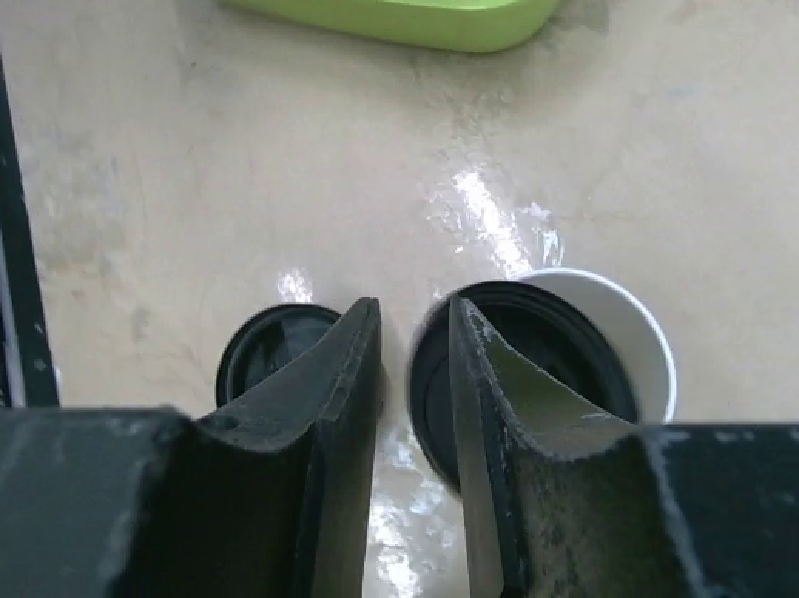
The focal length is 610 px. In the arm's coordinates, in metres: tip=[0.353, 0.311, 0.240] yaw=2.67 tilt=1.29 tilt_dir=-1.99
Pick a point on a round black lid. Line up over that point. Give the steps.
Round black lid: at (539, 339)
Spot straight below the gripper: (444, 362)
Gap right in the picture ≈ 0.033 m
Gap up in the picture ≈ 0.011 m
Picture right, in the arm's axes = (cos(yaw), sin(yaw)) = (cos(2.67), sin(2.67)) = (-0.891, 0.454)
Picture up, in the arm's axes = (-sin(yaw), cos(yaw)) = (-0.454, -0.891)
Move = gap right * picture right + gap up * picture up = 0.033 * (-0.891, 0.454) + 0.011 * (-0.454, -0.891) = (-0.034, 0.005) m
Goal = tip + move = (0.353, 0.311) + (-0.034, 0.005) = (0.319, 0.316) m
Distance to move = sqrt((-0.034)^2 + 0.005^2) = 0.034 m
Lined up before the move (within 0.02 m)? 0.034 >= 0.02, so no
